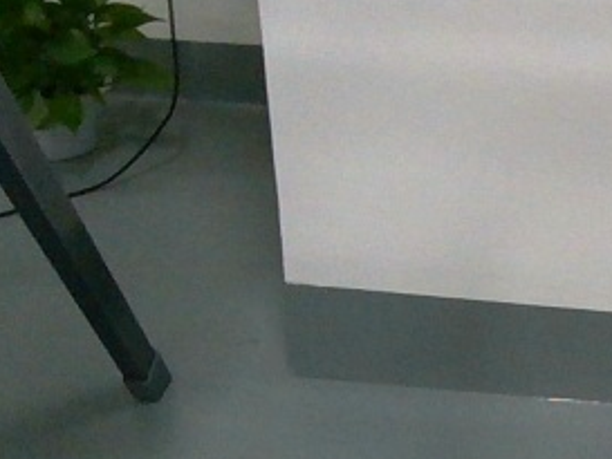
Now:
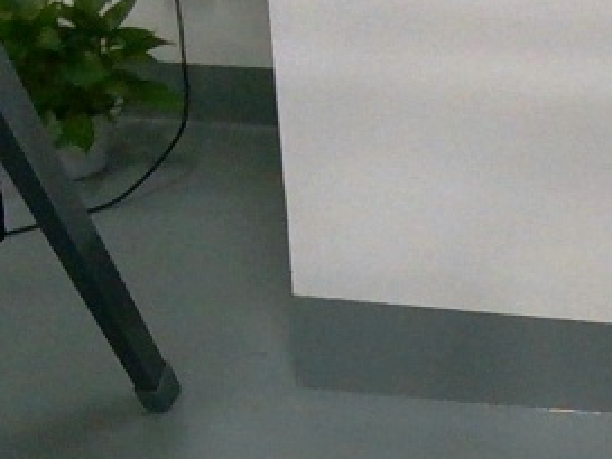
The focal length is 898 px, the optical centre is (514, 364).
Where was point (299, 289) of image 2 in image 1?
[291, 277]
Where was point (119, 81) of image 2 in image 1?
[108, 59]
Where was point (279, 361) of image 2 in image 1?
[271, 349]
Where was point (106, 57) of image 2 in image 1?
[94, 34]
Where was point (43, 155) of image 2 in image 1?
[21, 140]
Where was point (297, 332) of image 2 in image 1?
[290, 320]
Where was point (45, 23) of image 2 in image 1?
out of view
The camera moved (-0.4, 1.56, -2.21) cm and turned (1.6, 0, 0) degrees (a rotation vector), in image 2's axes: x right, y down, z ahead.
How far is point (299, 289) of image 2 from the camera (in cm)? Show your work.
Same point in image 1: (291, 277)
Lens distortion: small
With the camera's turn undone = (291, 277) rotated by (-1.6, 0, 0) degrees = (292, 302)
Shift in y = 302 - 289 = 13 px
Pixels from centre = 302 - 364 = -62 px
Depth = (focal length * move down - pixels from centre * move ahead) / shift = (898 * 1.56 - (-62) * (-2.21)) / 13 = (1400.88 - 137.02) / 13 = 1263.86 / 13 = 97.2 cm
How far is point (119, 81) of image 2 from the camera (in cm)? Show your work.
Same point in image 1: (108, 59)
Lens distortion: small
With the camera's turn undone = (108, 59) rotated by (-1.6, 0, 0) degrees = (112, 87)
Shift in x = 112 - 119 = -7 px, too small to triangulate
Estimated depth ≈ 141.5 cm
